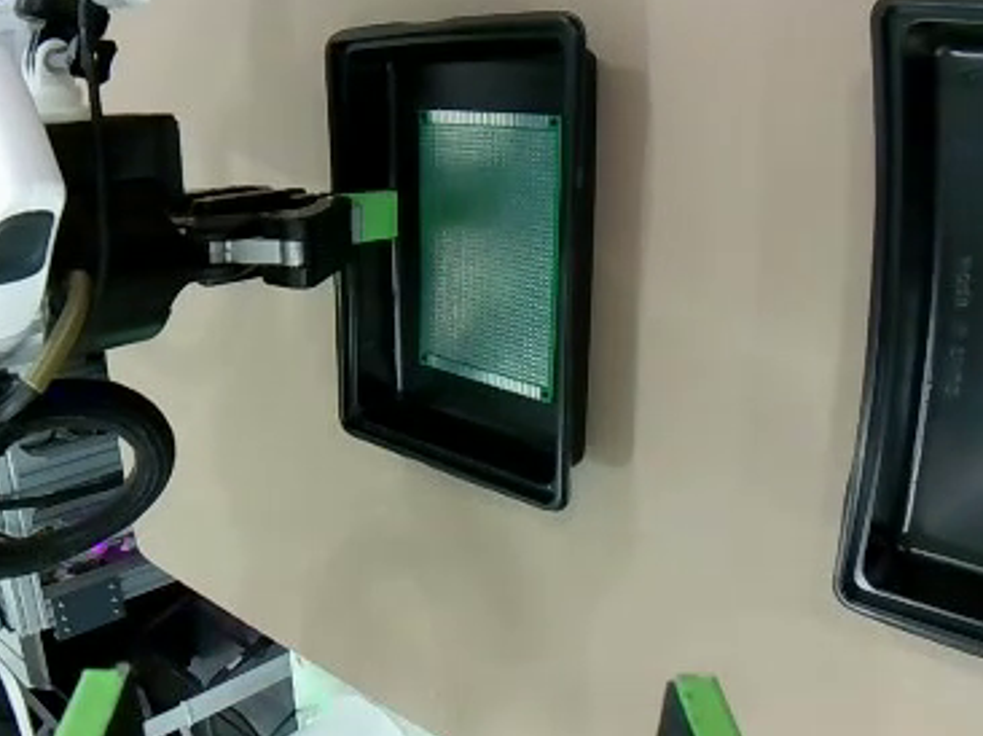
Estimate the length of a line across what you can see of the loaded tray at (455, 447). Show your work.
Actual size ≈ 19.2 cm
Edge pixels: (460, 17), (460, 476)
Size in pixels = 476 - 17 = 459 px
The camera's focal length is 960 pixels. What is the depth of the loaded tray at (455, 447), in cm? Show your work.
Distance = focal length × actual size / size in pixels = 960 × 19.2 / 459 = 40.2 cm
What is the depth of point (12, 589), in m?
1.699
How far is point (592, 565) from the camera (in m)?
0.408
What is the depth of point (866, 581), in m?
0.277
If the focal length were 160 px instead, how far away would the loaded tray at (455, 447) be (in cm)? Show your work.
Distance = focal length × actual size / size in pixels = 160 × 19.2 / 459 = 6.7 cm
